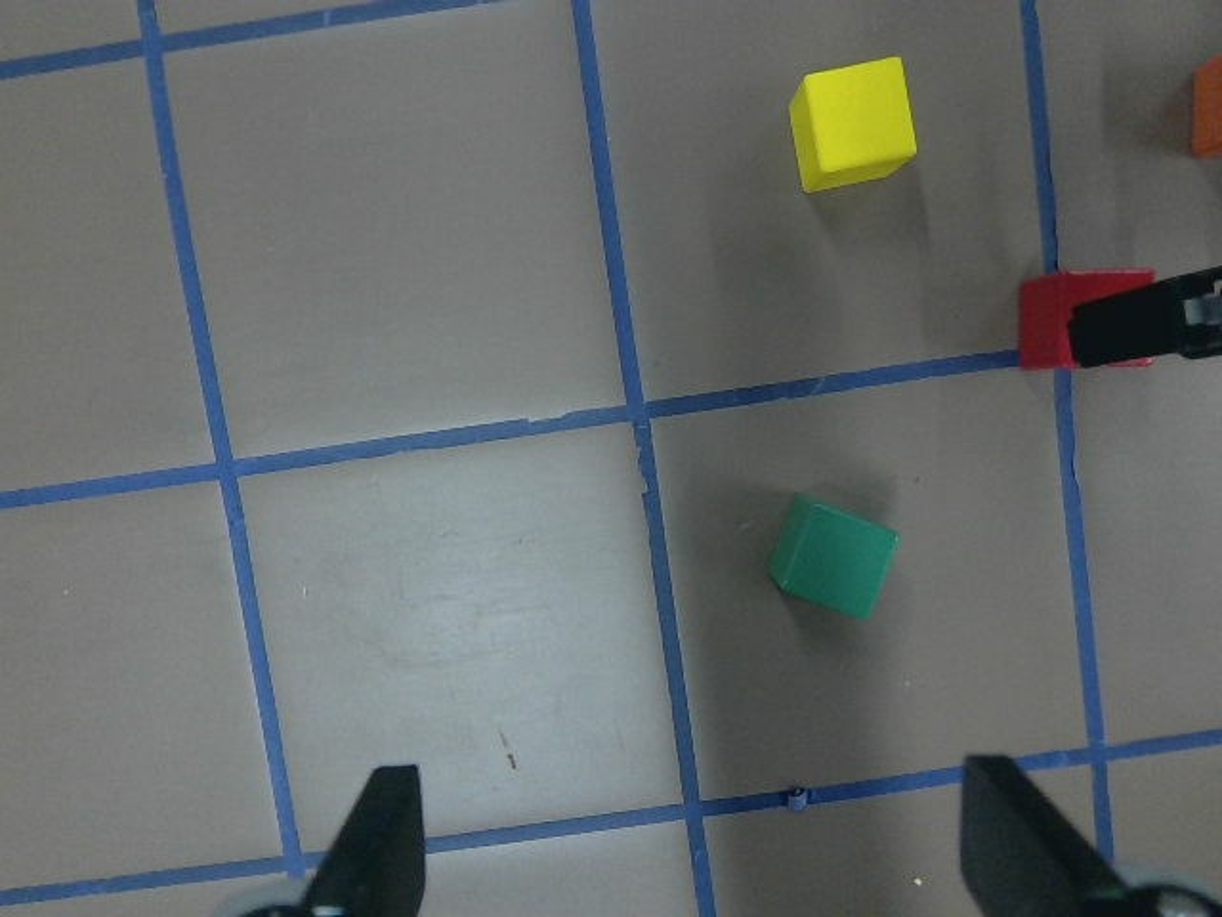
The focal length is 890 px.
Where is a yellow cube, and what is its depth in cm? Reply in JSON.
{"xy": [850, 115], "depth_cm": 44.2}
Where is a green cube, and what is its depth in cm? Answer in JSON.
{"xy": [829, 562], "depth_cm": 46.3}
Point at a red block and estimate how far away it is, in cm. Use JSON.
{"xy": [1051, 297], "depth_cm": 46.4}
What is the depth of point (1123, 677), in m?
0.530
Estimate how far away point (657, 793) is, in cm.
53.6
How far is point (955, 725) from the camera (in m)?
0.534
